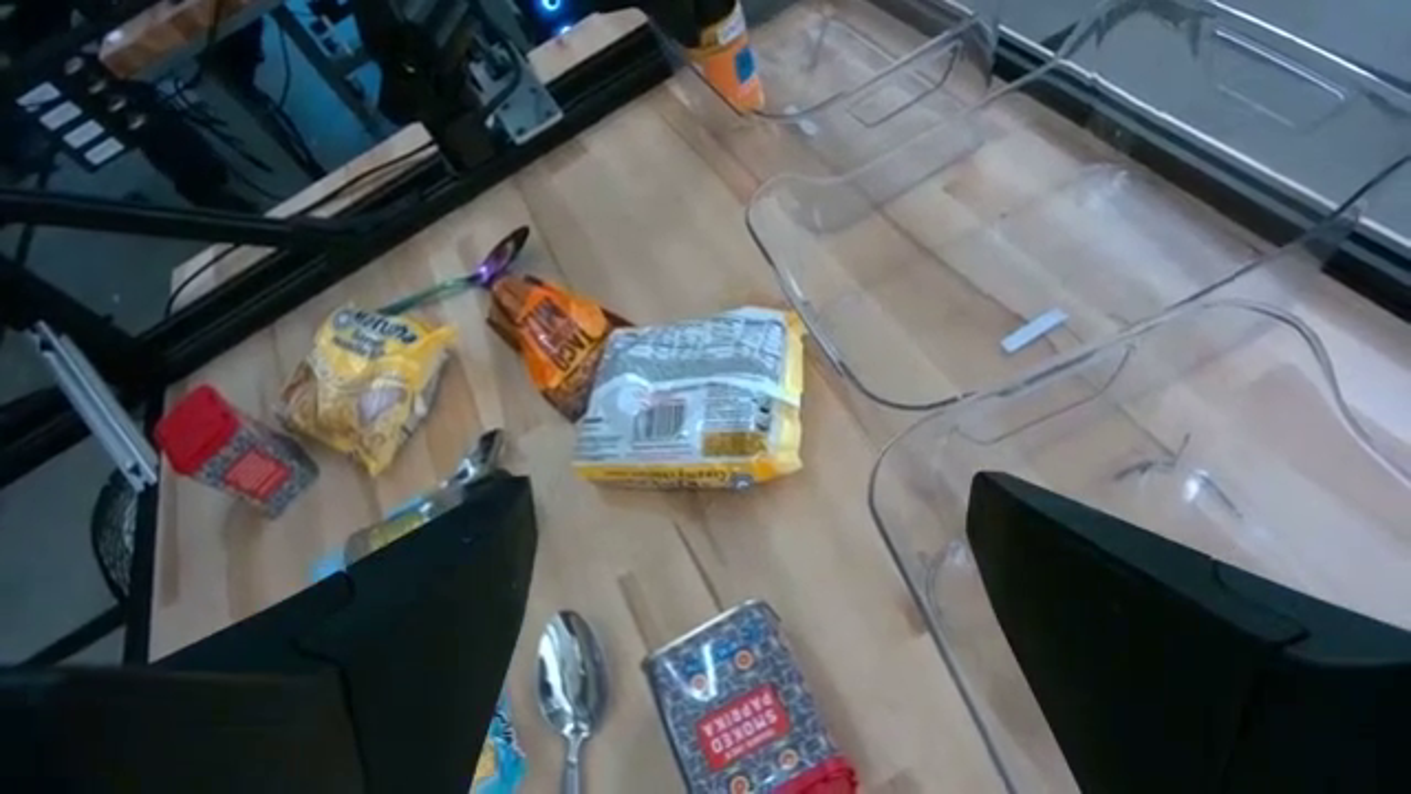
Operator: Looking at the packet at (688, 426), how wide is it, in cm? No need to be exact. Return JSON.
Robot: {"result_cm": 12}
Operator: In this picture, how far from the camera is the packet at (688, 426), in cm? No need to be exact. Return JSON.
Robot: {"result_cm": 39}
